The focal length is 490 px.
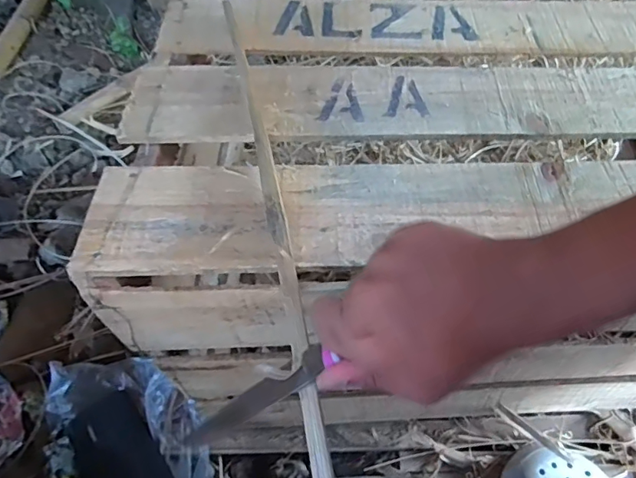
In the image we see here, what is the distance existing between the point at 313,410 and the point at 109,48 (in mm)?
1017

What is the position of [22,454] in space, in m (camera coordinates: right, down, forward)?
(-0.353, 0.265, 0.662)

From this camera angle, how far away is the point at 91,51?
1.071m

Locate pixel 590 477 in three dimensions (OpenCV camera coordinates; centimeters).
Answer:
(31.8, 27.8, 52.2)

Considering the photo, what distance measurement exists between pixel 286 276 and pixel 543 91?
292 mm

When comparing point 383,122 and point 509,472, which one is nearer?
point 383,122

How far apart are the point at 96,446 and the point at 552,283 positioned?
0.600 meters

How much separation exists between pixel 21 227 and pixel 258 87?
58.0cm

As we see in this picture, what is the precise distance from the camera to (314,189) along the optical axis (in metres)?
0.377

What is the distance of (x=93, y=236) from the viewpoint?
1.203ft

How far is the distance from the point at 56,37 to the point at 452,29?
90.2cm

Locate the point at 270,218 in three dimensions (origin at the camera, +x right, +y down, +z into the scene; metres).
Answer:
(-0.029, -0.014, 0.343)

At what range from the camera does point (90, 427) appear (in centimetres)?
64.8

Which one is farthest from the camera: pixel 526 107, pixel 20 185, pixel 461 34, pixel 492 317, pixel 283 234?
pixel 20 185

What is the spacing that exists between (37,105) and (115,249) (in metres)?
0.792

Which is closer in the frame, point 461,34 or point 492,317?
point 492,317

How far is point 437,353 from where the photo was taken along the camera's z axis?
9.65 inches

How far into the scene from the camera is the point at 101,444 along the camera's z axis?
2.102ft

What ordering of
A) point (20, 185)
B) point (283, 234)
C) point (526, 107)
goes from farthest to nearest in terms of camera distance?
1. point (20, 185)
2. point (526, 107)
3. point (283, 234)

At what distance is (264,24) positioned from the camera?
1.633 feet

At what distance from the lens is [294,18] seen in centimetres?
50.6

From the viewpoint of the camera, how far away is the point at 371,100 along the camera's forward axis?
0.427m

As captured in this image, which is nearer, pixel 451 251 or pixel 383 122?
pixel 451 251
